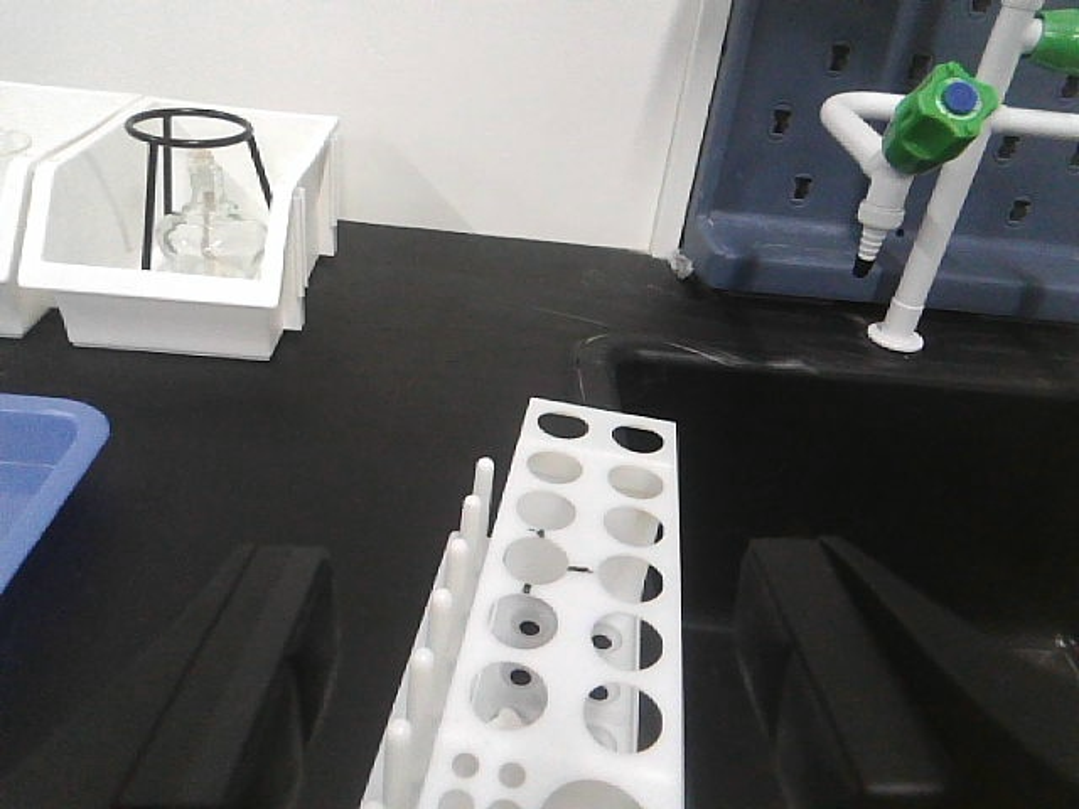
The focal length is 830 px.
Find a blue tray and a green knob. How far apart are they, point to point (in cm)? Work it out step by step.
Blue tray: at (51, 437), depth ≈ 44.3 cm
Green knob: at (938, 118), depth ≈ 40.9 cm
Offset in the image plane ≈ 47.7 cm
Depth offset = 44.3 - 40.9 = 3.4 cm
Distance = sqrt(offset in the image plane^2 + depth offset^2) = sqrt(47.7^2 + 3.4^2) = 47.8 cm
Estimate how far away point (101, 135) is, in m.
0.59
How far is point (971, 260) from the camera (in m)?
0.75
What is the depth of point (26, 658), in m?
0.35
